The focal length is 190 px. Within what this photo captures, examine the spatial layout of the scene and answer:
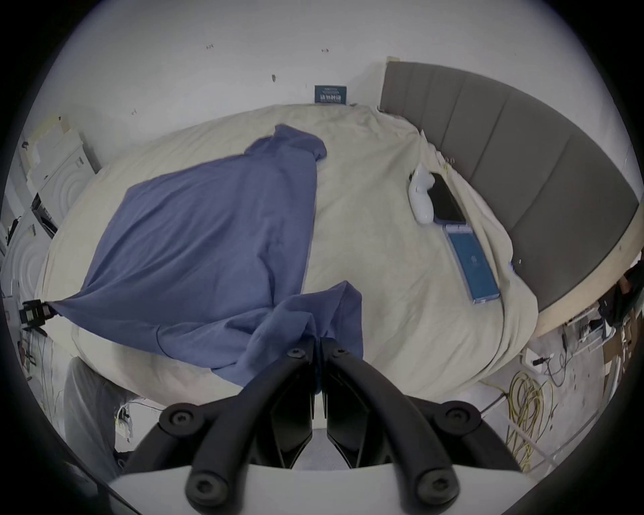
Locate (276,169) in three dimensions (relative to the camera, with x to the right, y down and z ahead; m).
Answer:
(-0.097, -0.190, 0.373)

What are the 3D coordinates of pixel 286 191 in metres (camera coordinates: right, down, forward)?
(-0.064, -0.122, 0.330)

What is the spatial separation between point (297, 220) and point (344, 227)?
0.247 feet

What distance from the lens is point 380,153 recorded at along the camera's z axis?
1.390 feet

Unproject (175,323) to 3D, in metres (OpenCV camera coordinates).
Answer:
(-0.208, 0.092, 0.207)

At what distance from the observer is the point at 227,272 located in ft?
0.835

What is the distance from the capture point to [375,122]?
1.868 feet

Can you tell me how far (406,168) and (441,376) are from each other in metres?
0.423

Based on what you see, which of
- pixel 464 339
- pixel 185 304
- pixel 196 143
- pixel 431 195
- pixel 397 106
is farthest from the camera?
pixel 397 106

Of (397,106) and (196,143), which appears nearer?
(196,143)

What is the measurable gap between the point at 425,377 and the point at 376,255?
0.179m

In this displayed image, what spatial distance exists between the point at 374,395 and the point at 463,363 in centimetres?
23.3

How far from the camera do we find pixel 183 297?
0.228 meters

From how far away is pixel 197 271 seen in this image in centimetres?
25.2

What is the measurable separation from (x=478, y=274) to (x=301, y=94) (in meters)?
1.145

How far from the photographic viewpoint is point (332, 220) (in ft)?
0.996

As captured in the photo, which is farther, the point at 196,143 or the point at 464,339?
the point at 196,143

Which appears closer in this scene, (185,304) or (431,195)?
(185,304)

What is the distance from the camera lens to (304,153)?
0.380 metres

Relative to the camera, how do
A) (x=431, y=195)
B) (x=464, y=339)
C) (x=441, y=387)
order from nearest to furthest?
(x=441, y=387) → (x=464, y=339) → (x=431, y=195)

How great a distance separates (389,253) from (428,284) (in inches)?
2.91

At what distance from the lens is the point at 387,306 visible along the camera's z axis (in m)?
0.230

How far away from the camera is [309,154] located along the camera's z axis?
381mm
